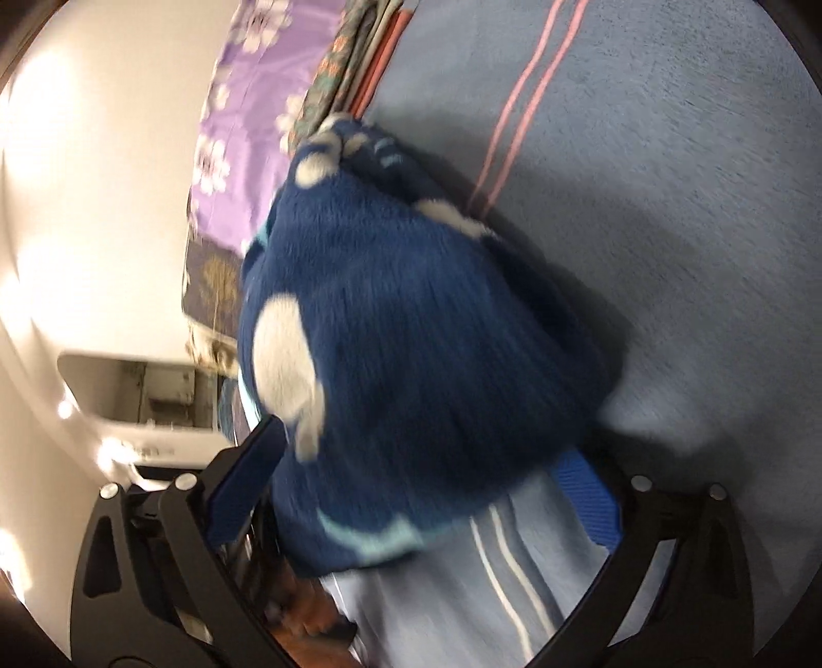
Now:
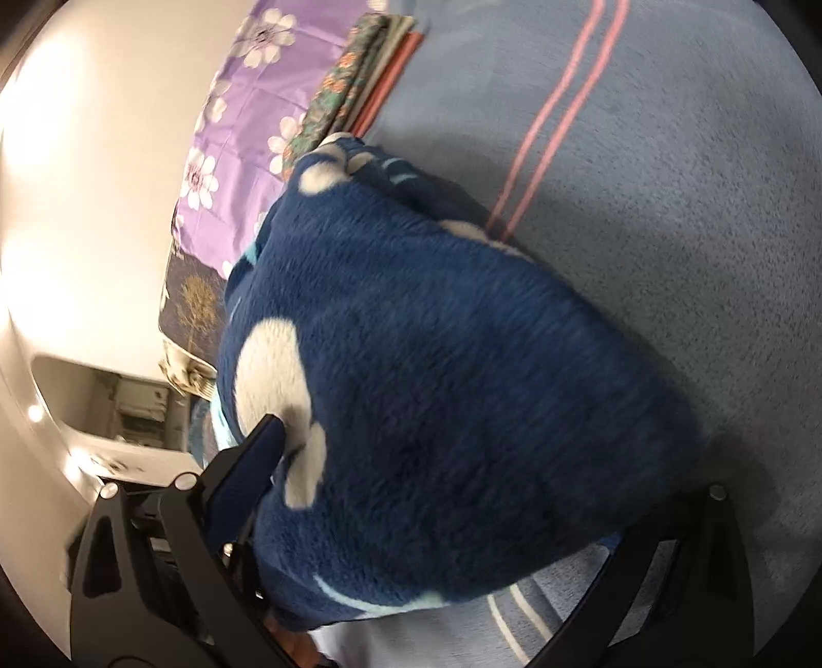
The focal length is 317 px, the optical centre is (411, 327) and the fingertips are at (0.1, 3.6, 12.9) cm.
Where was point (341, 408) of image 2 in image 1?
[333, 369]
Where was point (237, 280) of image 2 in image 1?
[252, 260]
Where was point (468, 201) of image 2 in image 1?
[453, 175]
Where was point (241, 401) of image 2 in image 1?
[258, 371]
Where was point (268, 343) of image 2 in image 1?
[277, 317]
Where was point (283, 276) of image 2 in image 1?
[287, 258]
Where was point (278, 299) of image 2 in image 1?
[284, 278]
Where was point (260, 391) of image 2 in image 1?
[274, 359]
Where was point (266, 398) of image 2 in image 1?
[279, 365]
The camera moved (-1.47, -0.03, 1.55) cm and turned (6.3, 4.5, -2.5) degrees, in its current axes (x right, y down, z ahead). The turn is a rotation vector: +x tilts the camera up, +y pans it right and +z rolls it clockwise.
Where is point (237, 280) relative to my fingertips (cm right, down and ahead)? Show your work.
In image 1: (252, 260)
Lens distortion: too large to triangulate
Estimated depth ~ 23.3 cm
Right of the camera ~ -14.4 cm
Down from the camera ~ -3.9 cm
Offset = (right, down, depth) - fingertips = (-14.4, -3.9, 23.3) - (0.1, 3.6, 12.9) = (-14.5, -7.5, 10.4) cm
Between the fingers? no
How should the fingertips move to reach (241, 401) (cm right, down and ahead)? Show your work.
In image 1: (258, 371)
Lens distortion: too large to triangulate
Estimated depth ~ 12.7 cm
Right of the camera ~ -7.8 cm
Down from the camera ~ 3.4 cm
Offset = (right, down, depth) - fingertips = (-7.8, 3.4, 12.7) - (0.1, 3.6, 12.9) = (-7.9, -0.2, -0.2) cm
Between the fingers? no
